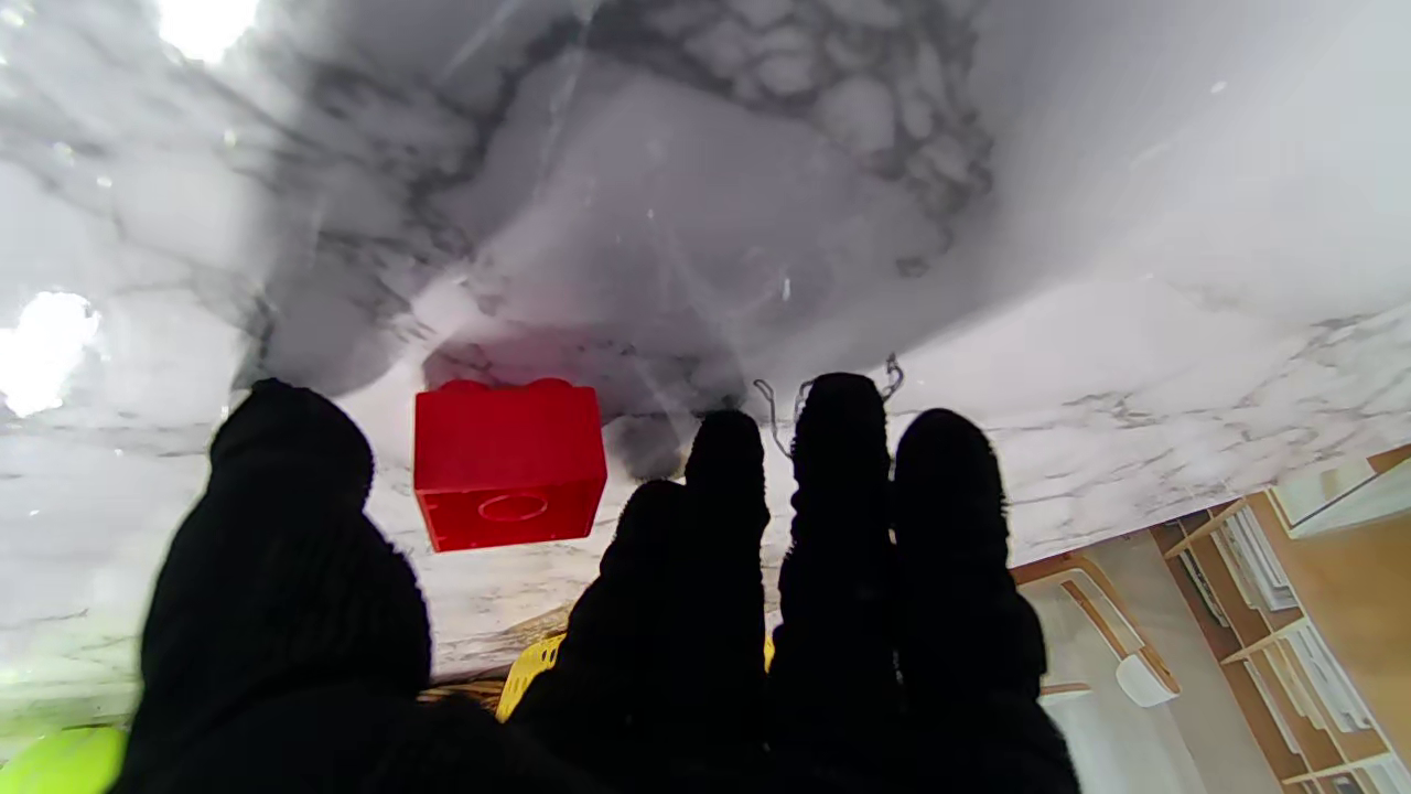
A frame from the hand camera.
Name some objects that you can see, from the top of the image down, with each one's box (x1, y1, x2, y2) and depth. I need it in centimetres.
red toy block: [412, 379, 606, 552]; 10.3 cm
wooden bookshelf: [1150, 492, 1411, 794]; 61.2 cm
yellow plastic basket: [496, 634, 775, 722]; 31.1 cm

